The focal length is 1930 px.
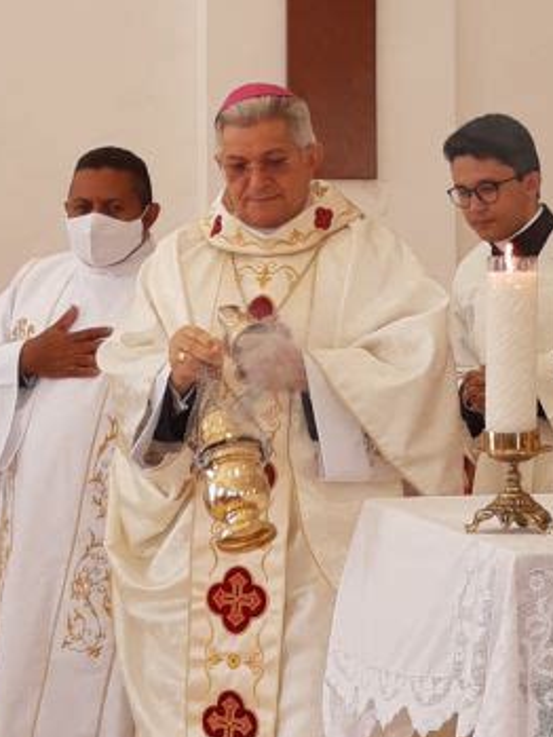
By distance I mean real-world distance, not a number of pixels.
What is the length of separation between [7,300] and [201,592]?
4.58 feet

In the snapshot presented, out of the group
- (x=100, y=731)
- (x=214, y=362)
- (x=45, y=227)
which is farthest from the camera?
(x=45, y=227)

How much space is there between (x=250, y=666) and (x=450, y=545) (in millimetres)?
1005

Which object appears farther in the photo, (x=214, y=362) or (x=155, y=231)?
(x=155, y=231)

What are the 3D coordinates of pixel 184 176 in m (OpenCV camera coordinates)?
(-0.36, -0.76, 7.59)

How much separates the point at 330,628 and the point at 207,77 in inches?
154

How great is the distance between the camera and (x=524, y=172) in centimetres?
482

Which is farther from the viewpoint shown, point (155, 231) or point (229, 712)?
point (155, 231)

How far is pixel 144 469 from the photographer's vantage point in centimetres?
404

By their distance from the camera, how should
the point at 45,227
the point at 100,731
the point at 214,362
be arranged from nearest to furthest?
1. the point at 214,362
2. the point at 100,731
3. the point at 45,227

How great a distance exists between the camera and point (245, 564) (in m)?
3.99

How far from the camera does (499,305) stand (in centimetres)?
309

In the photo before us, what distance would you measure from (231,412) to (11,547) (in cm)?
135

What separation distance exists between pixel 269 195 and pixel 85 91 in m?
3.54

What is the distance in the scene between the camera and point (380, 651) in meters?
3.26

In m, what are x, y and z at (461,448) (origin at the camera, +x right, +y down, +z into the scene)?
(0.38, 0.17, 4.00)

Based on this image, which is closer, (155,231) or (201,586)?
(201,586)

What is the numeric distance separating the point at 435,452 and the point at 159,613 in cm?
68

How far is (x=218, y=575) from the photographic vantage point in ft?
13.2

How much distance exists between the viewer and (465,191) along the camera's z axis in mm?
4835

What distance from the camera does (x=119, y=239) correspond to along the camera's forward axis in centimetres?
487

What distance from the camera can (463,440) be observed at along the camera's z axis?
442 centimetres

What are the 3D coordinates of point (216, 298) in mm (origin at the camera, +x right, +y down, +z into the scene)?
(-129, -150, 4149)
